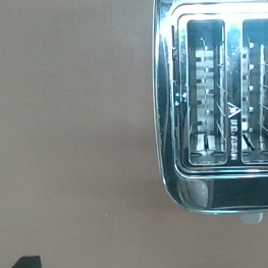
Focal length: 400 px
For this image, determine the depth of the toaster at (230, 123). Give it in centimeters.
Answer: Estimated at 37.8 centimeters.
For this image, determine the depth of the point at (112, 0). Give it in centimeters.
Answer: Estimated at 54.8 centimeters.
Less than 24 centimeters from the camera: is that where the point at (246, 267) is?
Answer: no
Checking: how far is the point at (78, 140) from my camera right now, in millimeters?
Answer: Maybe 592 millimeters.
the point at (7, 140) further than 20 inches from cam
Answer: yes
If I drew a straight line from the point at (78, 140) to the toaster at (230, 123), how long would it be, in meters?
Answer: It's about 0.275 meters.
